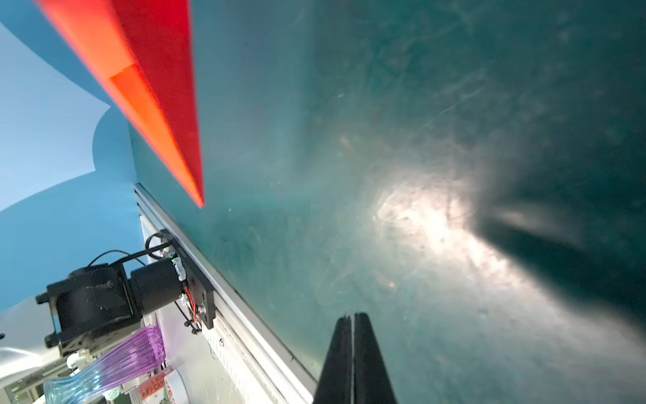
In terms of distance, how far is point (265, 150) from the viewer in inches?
8.54

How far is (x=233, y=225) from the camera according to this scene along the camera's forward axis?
0.974 ft

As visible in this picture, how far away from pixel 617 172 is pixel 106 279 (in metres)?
0.496

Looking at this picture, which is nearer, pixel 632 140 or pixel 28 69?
pixel 632 140

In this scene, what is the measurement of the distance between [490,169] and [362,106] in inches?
2.64

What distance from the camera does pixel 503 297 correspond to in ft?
0.361

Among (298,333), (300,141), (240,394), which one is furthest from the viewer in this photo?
(240,394)

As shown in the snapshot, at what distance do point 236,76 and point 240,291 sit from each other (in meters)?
0.215

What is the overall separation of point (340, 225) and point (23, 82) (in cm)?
64.2

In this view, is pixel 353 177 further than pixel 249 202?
No

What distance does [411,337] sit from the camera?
153 mm

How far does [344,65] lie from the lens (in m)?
0.139

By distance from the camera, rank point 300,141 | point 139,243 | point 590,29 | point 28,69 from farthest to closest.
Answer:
1. point 139,243
2. point 28,69
3. point 300,141
4. point 590,29

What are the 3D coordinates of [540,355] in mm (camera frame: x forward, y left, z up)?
(106, -84, -55)

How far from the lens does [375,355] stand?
0.078 meters

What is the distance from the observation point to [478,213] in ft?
0.357

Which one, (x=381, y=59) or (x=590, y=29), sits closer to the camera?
(x=590, y=29)

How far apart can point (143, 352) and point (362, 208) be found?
85.4 cm

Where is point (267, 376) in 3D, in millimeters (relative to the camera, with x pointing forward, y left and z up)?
(324, 58, -174)

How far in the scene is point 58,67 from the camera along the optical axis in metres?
0.511

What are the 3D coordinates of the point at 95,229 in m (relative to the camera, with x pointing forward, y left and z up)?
(0.654, 0.491, -0.052)

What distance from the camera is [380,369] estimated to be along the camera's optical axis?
0.241 feet

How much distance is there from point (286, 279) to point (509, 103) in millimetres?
200
